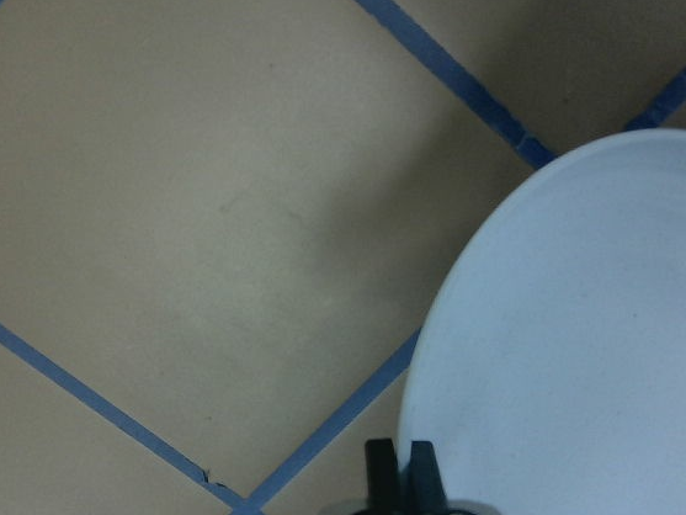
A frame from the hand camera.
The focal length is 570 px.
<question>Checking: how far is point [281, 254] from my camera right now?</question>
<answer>26.0 centimetres</answer>
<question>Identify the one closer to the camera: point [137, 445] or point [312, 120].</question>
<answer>Point [312, 120]</answer>
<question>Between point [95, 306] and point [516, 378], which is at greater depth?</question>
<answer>Point [95, 306]</answer>
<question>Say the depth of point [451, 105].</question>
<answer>23.4 centimetres</answer>
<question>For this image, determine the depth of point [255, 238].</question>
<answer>25.9 centimetres</answer>
